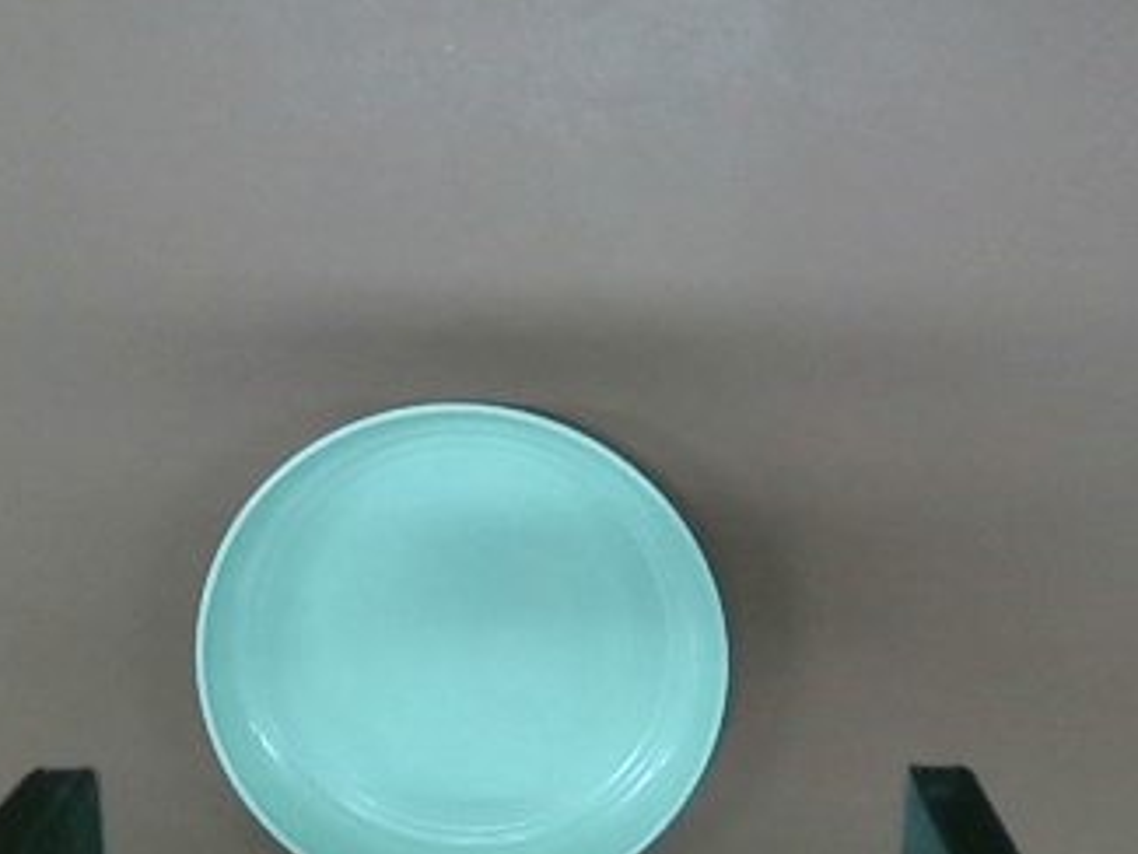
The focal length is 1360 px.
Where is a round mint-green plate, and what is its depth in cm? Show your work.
Location: (460, 617)
Endpoints: (197, 658), (726, 658)
Span in pixels = 726 − 197 = 529 px
Physical span ≈ 19.7 cm
Depth = focal length × physical span / span in pixels = 1360 × 19.7 / 529 = 50.6 cm
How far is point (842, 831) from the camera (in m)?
0.532
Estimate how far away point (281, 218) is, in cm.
51.2
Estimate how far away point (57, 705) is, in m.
0.534
